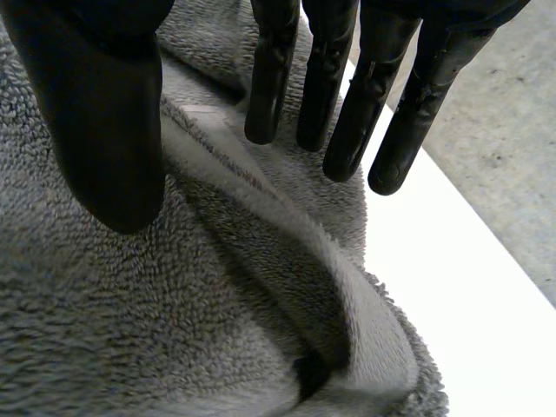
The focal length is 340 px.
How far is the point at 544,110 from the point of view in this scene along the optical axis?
1.617ft

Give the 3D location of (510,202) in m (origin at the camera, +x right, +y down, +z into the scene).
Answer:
(0.366, -0.004, 0.527)

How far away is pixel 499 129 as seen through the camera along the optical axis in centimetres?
52.8

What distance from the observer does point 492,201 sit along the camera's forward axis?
54.2 cm

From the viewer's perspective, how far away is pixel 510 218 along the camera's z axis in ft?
1.733

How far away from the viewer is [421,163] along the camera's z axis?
1.734ft

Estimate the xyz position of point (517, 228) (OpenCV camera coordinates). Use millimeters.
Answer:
(374, 35, 523)

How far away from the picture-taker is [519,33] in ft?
1.656

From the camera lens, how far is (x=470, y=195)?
56.0cm

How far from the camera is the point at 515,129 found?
51.5cm

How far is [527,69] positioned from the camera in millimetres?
501

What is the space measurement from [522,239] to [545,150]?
0.135m

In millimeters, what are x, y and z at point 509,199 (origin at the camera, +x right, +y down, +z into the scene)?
(365, -10, 527)
